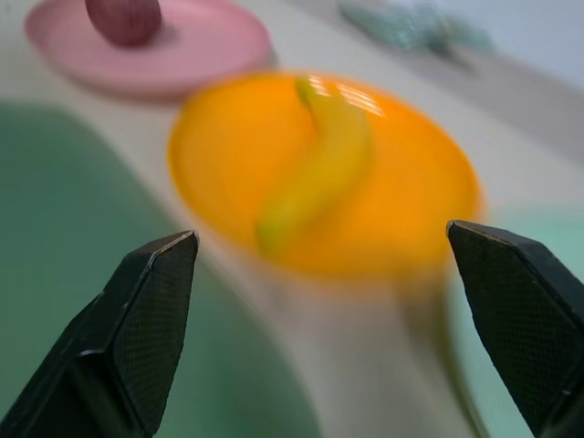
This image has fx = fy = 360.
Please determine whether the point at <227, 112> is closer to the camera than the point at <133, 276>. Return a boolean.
False

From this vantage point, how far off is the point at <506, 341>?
7.5 centimetres

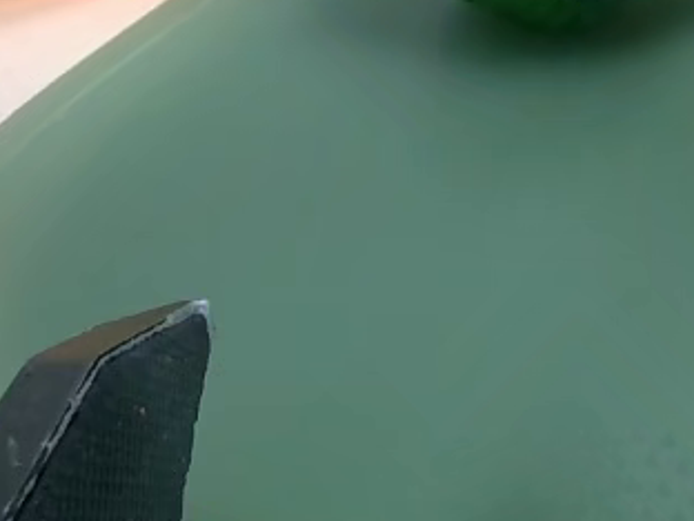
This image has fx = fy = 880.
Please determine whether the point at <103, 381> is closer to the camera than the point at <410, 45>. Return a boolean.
True

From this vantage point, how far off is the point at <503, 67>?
20.6 centimetres

